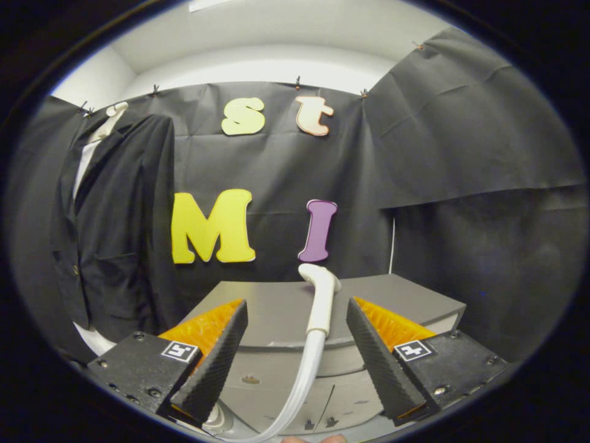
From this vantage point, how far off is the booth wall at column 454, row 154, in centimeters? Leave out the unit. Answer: 41.4
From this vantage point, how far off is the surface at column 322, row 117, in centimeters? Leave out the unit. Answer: 84.8
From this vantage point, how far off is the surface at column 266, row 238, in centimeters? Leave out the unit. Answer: 78.4
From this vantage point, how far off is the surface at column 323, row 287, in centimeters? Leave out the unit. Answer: 36.0
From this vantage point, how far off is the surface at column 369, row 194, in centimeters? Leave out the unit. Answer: 88.1
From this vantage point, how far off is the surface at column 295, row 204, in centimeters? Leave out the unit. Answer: 82.7
